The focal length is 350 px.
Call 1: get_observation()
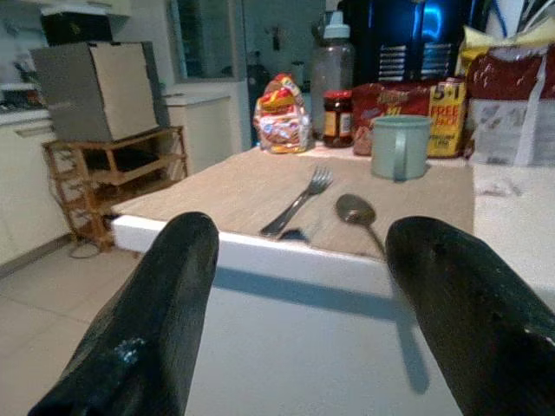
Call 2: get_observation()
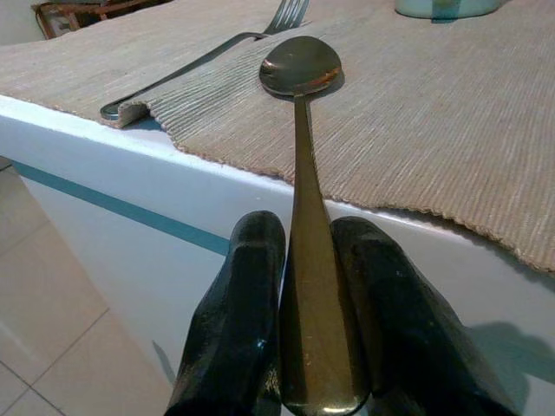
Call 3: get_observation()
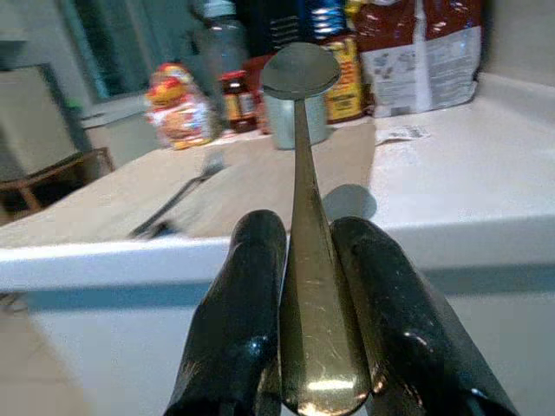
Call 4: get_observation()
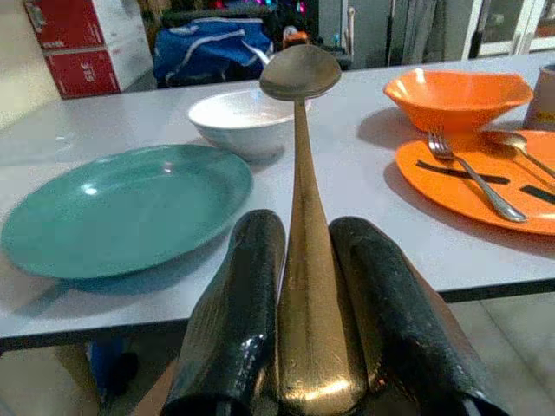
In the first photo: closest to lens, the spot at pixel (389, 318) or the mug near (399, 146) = spot at pixel (389, 318)
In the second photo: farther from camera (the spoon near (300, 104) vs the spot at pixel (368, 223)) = spoon near (300, 104)
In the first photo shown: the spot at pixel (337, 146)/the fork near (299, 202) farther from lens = spot at pixel (337, 146)
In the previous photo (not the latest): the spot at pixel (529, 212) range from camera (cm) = 21.2
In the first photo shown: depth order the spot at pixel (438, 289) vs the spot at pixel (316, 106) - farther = spot at pixel (316, 106)
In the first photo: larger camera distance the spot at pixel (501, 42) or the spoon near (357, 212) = spot at pixel (501, 42)
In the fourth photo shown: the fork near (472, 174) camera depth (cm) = 34.5
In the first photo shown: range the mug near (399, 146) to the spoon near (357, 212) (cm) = 15.0
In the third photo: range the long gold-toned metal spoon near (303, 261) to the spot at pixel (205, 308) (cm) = 3.2
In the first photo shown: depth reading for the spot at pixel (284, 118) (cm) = 67.1
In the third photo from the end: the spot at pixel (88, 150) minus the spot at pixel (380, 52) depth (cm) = -4.1
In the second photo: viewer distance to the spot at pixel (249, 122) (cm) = 14.7
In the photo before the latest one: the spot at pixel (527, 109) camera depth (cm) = 37.3
